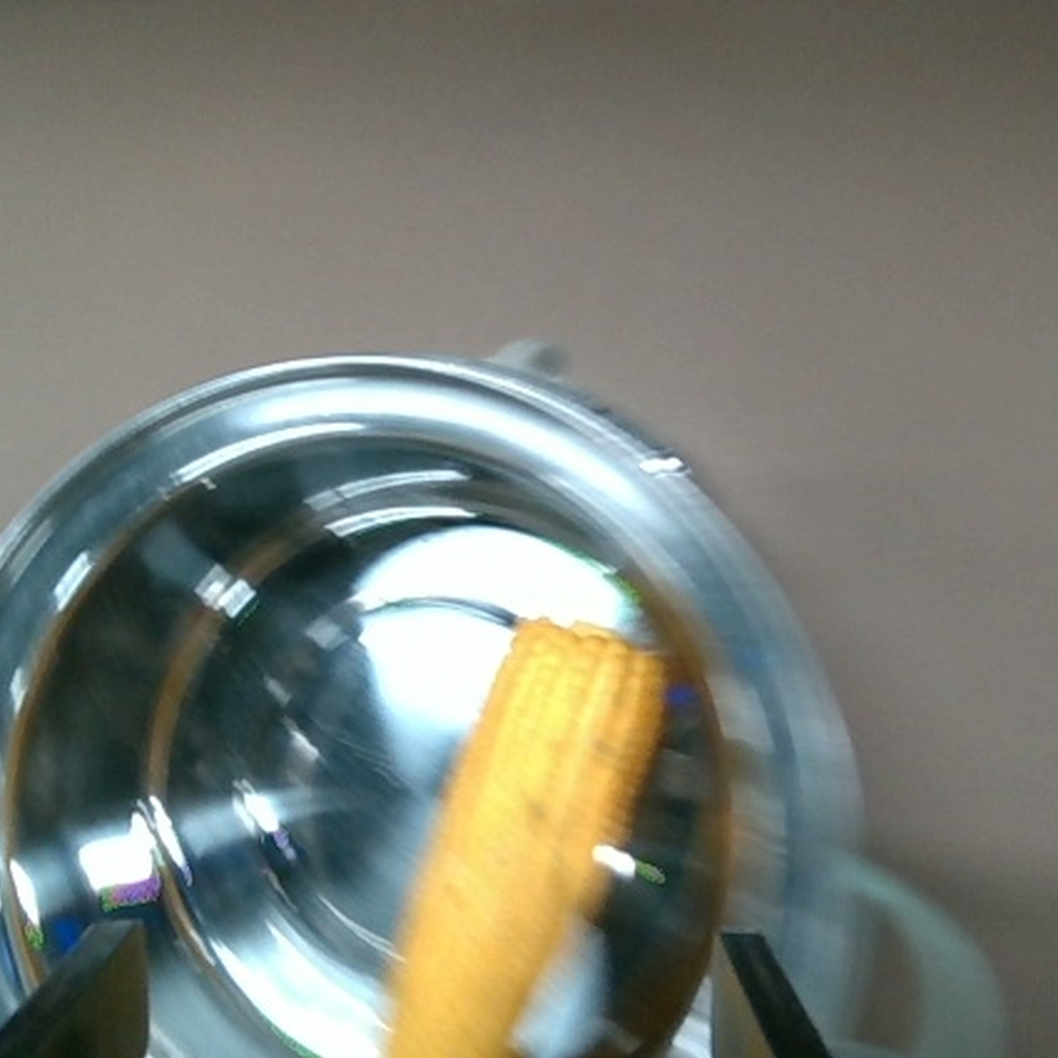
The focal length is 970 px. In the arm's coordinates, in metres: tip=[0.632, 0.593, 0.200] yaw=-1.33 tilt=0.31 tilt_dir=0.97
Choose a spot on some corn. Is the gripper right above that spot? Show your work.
Corn: at (548, 777)
Going straight down, the gripper lands at: (544, 853)
Gap right in the picture ≈ 0.001 m
Gap up in the picture ≈ 0.021 m
Picture right, in the arm's axes = (cos(yaw), sin(yaw)) = (cos(-1.33), sin(-1.33)) = (0.238, -0.971)
Picture up, in the arm's axes = (-sin(yaw), cos(yaw)) = (0.971, 0.238)
Move = gap right * picture right + gap up * picture up = 0.001 * (0.238, -0.971) + 0.021 * (0.971, 0.238) = (0.021, 0.004) m
New position = tip + move = (0.632, 0.593) + (0.021, 0.004) = (0.653, 0.597) m
Distance to move = sqrt(0.021^2 + 0.004^2) = 0.021 m
Lined up (within 0.02 m)? 0.021 >= 0.02, so no
